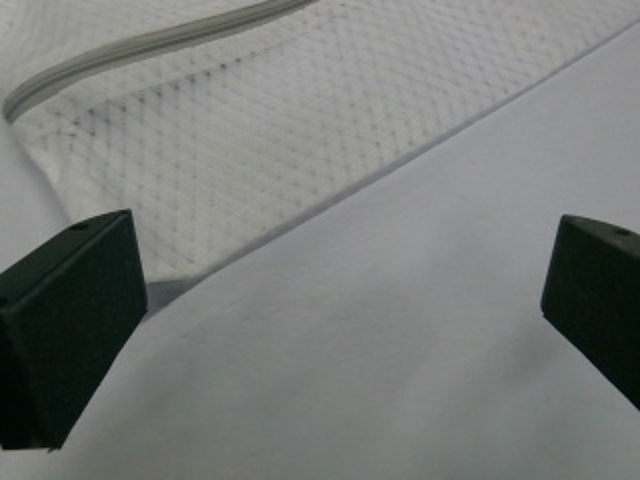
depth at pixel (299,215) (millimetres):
141
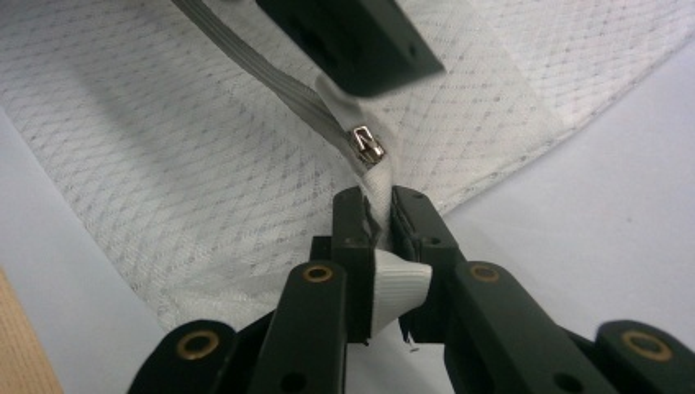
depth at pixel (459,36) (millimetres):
156
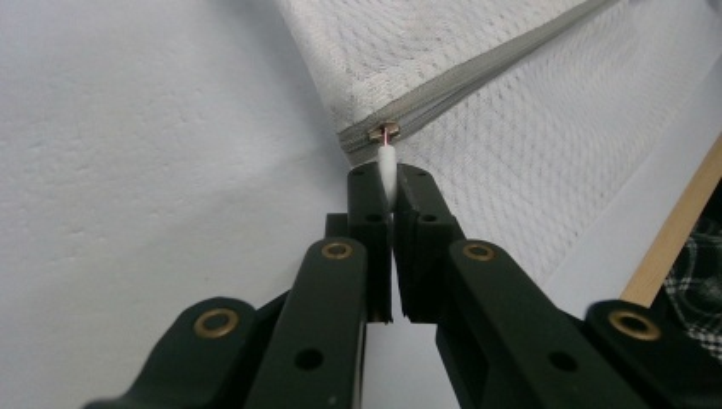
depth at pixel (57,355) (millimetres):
88
